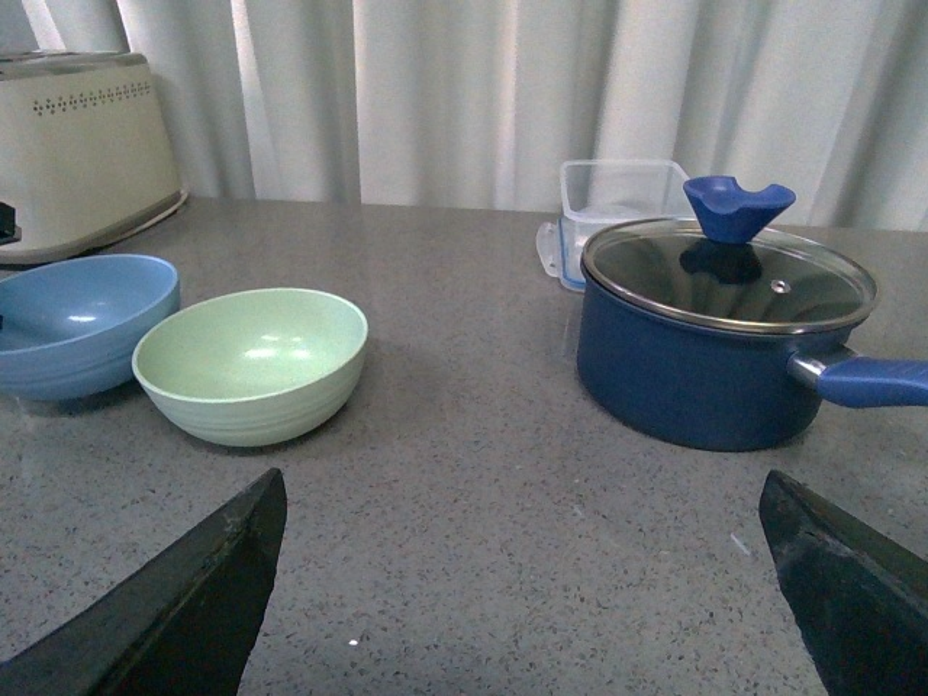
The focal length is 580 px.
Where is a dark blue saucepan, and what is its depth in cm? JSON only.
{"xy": [714, 332], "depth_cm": 30.2}
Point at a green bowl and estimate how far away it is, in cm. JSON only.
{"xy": [253, 369], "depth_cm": 40.4}
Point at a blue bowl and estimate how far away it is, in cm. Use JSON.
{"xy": [76, 315], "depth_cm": 43.2}
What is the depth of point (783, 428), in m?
0.342
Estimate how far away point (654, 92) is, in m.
0.655
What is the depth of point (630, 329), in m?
0.337
